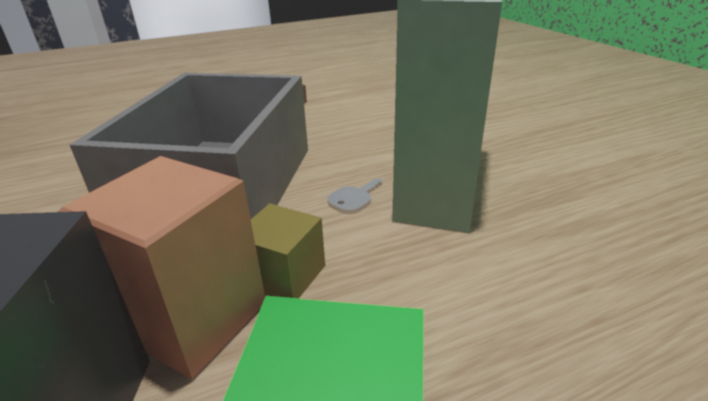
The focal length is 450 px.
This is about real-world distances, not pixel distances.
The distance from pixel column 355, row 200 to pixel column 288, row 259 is 9 cm.
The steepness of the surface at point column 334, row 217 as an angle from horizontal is 0 degrees.
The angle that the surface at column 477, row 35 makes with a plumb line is 0 degrees.
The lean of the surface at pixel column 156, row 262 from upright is 0 degrees.
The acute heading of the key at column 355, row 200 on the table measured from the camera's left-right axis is 48 degrees.
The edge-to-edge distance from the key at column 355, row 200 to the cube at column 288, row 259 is 4 cm.
